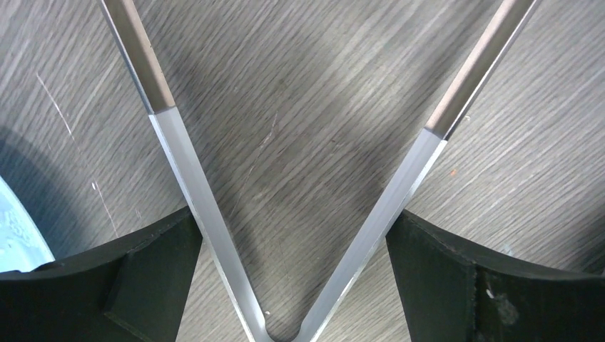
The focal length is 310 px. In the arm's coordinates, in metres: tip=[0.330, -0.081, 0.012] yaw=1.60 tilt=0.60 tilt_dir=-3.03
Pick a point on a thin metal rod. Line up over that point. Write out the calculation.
Thin metal rod: at (236, 288)
Spot straight below the gripper: (292, 210)
Error right in the image ~ -0.028 m
Error up in the image ~ -0.039 m
Image right, in the arm's axes = (cos(yaw), sin(yaw)) = (cos(1.60), sin(1.60)) = (-0.029, 1.000)
Image up, in the arm's axes = (-sin(yaw), cos(yaw)) = (-1.000, -0.029)
Move = error right * image right + error up * image up = -0.028 * (-0.029, 1.000) + (-0.039) * (-1.000, -0.029) = (0.040, -0.027) m
Target = tip + move = (0.330, -0.081) + (0.040, -0.027) = (0.370, -0.108) m
Distance to move = sqrt(0.040**2 + (-0.027)**2) = 0.048 m
Already lined up (within 0.02 m)? 0.048 >= 0.02, so no
